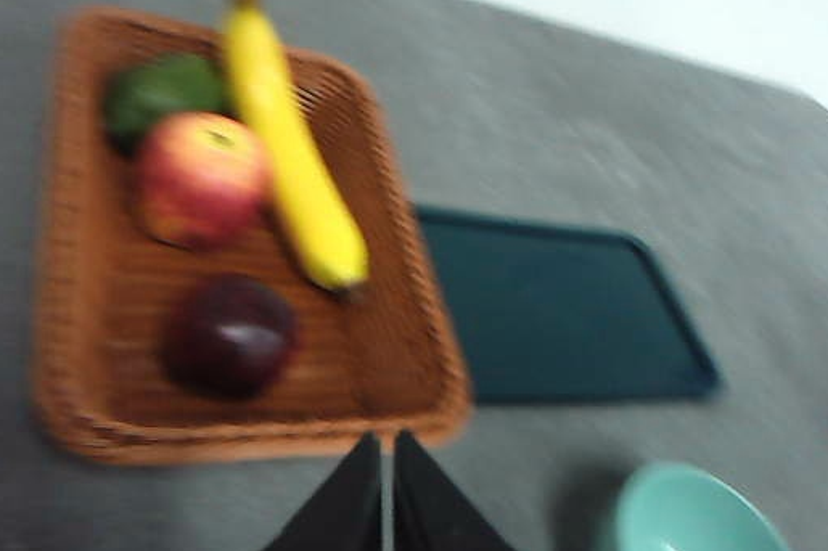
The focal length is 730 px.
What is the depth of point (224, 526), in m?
0.335
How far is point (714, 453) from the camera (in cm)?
51.2
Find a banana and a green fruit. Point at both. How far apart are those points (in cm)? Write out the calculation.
Banana: pixel (288, 158), depth ~ 42.8 cm
Green fruit: pixel (159, 92), depth ~ 40.7 cm
Difference across the image ~ 7.6 cm
Depth difference = 42.8 - 40.7 = 2.1 cm
Straight-line distance = sqrt(difference across the image**2 + depth difference**2) = sqrt(7.6**2 + 2.1**2) = 7.9 cm
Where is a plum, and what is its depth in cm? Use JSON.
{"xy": [233, 338], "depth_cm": 32.2}
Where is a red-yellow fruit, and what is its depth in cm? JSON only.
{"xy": [196, 180], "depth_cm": 36.6}
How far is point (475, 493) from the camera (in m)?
0.406
